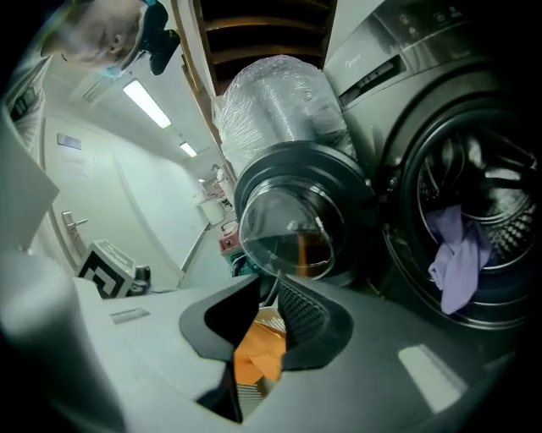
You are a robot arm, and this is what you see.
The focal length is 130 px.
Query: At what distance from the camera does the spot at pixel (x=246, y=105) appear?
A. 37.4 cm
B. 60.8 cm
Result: A
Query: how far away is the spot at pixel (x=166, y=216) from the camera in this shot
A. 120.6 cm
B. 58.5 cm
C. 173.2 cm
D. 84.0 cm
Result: C
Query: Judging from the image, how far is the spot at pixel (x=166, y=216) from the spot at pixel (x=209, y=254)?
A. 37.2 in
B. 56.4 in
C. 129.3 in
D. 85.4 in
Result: A
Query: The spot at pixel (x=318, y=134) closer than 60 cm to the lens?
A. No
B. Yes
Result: B
